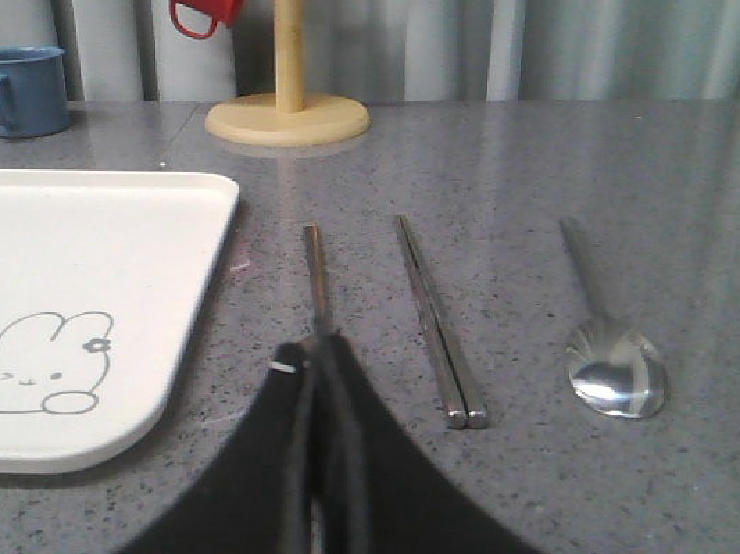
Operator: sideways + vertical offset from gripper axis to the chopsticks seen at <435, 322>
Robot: right 5.5cm, then down 8.6cm
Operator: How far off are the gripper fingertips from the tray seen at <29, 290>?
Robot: 26.2cm
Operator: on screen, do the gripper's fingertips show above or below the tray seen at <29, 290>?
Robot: below
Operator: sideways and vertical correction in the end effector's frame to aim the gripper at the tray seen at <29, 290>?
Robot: left 13.9cm, then down 8.8cm
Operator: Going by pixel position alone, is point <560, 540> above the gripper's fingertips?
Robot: no
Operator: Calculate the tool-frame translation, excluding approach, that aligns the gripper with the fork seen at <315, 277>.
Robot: right 0.2cm, then down 8.7cm
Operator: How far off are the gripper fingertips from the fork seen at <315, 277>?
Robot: 23.4cm
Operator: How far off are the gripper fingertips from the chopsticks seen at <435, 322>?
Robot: 19.8cm
